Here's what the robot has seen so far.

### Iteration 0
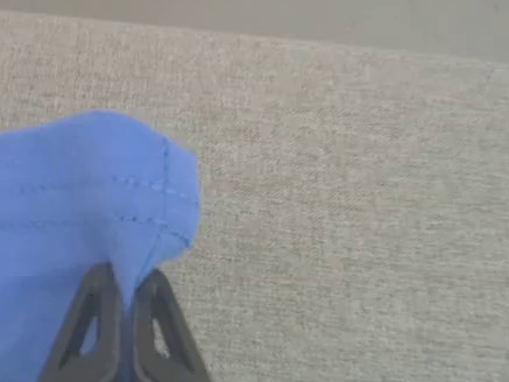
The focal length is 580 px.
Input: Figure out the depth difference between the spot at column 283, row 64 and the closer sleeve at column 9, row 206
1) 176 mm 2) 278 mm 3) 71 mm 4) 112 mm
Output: 3)
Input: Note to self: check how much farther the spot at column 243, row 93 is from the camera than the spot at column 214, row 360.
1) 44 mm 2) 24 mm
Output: 1)
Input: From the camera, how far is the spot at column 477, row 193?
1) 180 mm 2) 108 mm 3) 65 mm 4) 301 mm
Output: 1)

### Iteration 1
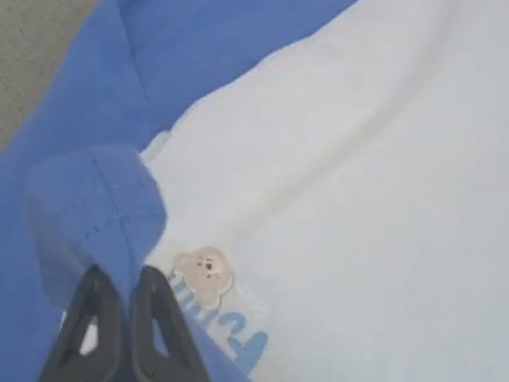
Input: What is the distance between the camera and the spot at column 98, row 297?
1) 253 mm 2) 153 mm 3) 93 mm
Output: 3)

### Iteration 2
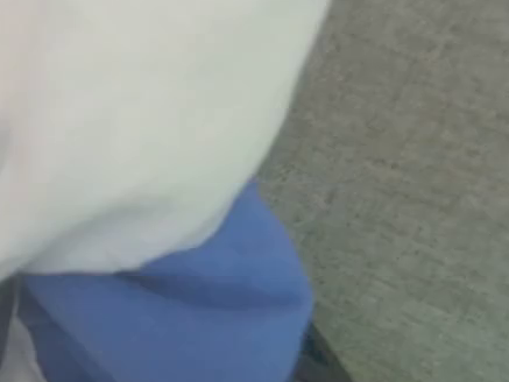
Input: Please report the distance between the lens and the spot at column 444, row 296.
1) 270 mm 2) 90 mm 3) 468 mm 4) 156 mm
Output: 2)
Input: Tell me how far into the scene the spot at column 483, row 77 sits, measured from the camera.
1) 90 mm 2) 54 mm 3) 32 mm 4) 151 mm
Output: 1)
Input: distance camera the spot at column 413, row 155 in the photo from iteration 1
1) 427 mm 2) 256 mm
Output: 2)

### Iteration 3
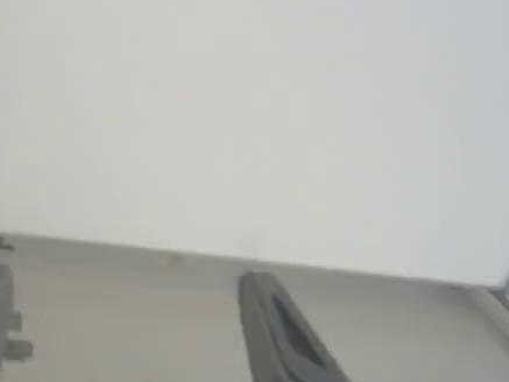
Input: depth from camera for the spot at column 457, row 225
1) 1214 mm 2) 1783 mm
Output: 1)
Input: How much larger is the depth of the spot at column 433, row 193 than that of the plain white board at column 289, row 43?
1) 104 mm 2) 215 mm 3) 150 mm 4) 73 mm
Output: 2)
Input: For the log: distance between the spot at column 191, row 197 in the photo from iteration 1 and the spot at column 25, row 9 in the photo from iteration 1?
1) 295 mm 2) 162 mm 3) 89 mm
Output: 2)
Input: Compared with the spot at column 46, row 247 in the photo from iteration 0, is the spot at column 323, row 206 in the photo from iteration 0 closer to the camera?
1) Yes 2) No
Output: 2)
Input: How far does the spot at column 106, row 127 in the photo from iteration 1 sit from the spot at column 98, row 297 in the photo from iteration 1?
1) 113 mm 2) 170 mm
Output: 2)
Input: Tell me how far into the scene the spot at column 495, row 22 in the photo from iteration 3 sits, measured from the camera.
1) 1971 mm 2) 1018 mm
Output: 2)
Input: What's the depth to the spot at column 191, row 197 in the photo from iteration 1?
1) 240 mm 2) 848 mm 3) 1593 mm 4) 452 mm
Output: 1)
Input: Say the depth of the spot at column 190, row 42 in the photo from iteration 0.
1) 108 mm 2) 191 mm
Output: 2)
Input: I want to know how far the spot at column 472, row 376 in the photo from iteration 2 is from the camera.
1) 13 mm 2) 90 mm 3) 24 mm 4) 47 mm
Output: 2)
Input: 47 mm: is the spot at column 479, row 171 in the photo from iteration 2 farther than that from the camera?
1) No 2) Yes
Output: 2)
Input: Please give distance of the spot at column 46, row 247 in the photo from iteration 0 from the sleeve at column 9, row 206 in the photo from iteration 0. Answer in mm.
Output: 14 mm.
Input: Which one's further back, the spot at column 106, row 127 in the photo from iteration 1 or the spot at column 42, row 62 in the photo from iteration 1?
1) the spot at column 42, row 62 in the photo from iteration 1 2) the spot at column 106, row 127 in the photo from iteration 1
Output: 1)
